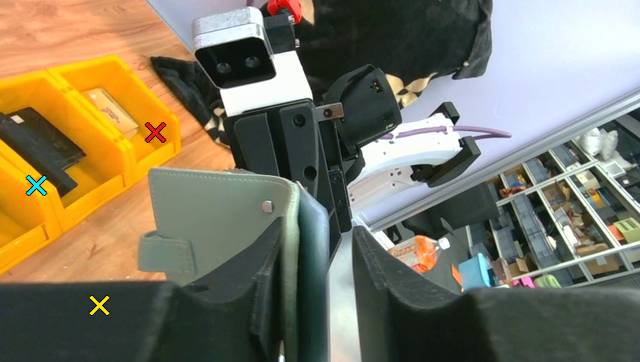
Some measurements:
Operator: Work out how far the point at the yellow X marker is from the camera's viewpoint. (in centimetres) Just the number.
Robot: 3.2
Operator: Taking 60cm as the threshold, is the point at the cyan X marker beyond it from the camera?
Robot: no
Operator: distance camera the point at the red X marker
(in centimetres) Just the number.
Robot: 57.3
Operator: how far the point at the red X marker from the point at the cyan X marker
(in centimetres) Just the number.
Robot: 23.7
